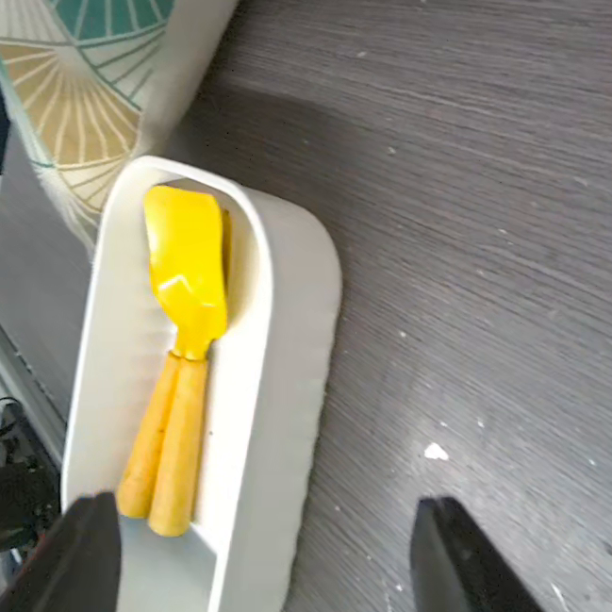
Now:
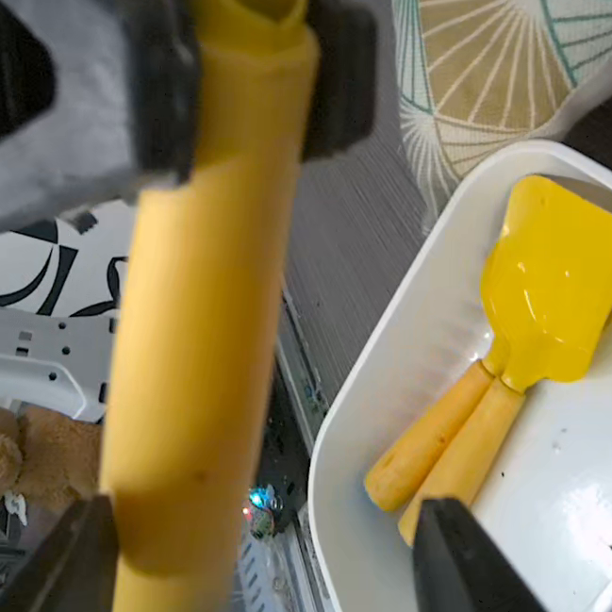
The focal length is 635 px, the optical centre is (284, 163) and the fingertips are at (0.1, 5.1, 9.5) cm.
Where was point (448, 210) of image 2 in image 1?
[101, 239]
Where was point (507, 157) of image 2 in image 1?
[127, 179]
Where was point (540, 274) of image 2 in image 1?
[184, 260]
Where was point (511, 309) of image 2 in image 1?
[178, 297]
